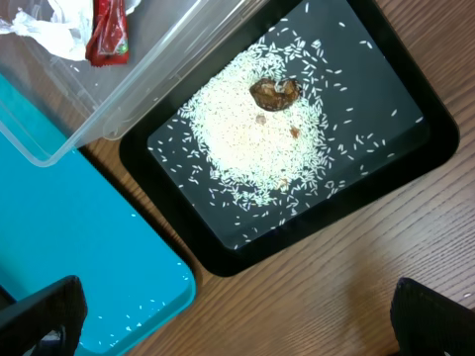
Taken left-right from the claw, the black tray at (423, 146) is located 16.6 centimetres right.
The along-axis distance from the fingertips to the black tray works out to 20.1 centimetres.
